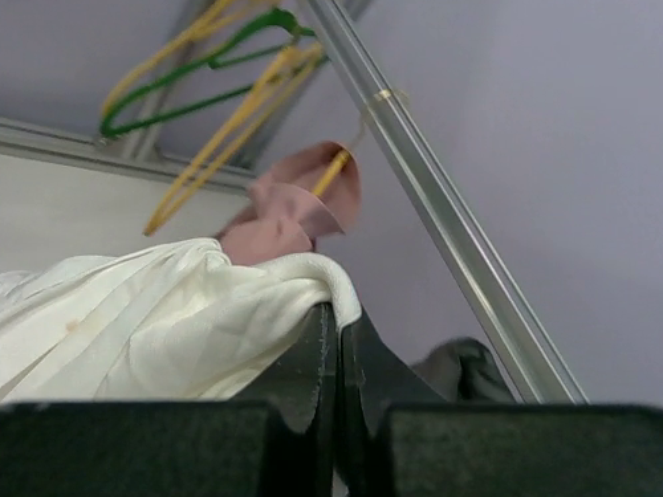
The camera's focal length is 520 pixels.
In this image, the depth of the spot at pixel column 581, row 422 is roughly 33 mm.
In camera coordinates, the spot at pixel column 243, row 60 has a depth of 833 mm.
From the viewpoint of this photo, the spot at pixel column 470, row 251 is 393 mm away.
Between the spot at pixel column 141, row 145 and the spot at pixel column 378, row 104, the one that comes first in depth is the spot at pixel column 378, row 104.
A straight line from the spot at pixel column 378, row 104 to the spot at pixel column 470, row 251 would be 160 mm long.
